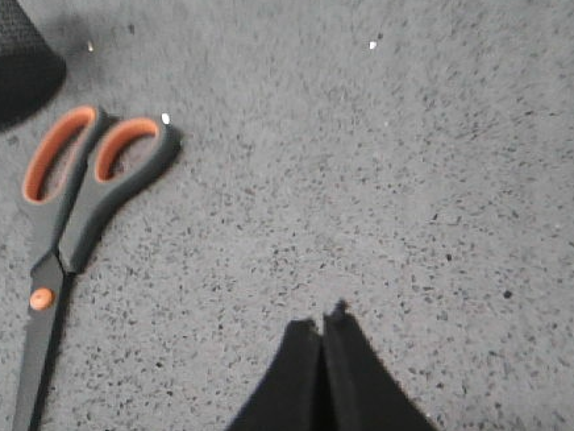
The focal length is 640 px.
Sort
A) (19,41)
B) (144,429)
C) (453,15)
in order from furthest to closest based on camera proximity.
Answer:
1. (19,41)
2. (453,15)
3. (144,429)

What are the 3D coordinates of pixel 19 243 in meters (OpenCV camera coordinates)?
(-0.131, 0.013, 0.327)

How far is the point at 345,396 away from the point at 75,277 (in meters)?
0.24

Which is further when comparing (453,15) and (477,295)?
(453,15)

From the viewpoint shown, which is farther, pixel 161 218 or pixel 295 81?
pixel 295 81

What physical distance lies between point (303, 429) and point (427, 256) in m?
0.19

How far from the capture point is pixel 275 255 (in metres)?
0.28

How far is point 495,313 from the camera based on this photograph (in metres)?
0.24

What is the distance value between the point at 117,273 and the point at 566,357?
0.624ft

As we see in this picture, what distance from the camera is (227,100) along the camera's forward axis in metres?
0.35

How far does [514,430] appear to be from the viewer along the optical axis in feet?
0.69

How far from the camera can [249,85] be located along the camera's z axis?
357 mm

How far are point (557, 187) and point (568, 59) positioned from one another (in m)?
0.08

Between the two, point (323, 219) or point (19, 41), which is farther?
point (19, 41)

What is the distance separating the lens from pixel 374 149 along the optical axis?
302 millimetres

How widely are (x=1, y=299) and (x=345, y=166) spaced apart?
168mm

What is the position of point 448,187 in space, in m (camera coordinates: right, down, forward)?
(0.070, -0.012, 0.276)

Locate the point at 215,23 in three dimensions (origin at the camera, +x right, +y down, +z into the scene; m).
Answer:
(-0.045, -0.121, 0.405)

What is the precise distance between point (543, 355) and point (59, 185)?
0.23 metres

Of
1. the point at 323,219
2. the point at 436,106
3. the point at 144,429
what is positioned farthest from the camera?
the point at 436,106

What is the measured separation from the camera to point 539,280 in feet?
0.78

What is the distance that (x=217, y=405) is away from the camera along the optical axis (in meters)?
0.24

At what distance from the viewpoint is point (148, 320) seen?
276 mm
